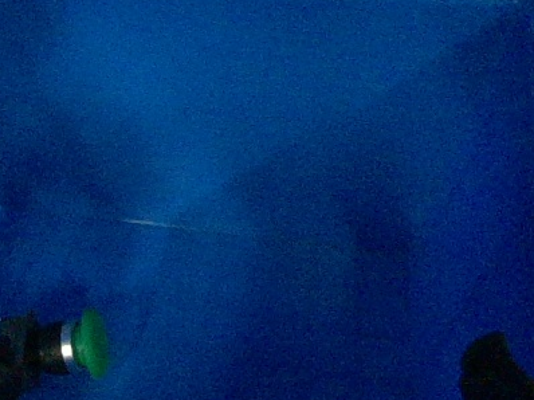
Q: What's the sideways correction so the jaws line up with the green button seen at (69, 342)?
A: 7.3 cm to the left
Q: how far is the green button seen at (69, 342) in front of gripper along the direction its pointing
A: 13.4 cm
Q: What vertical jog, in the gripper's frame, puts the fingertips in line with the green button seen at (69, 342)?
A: 11.9 cm down
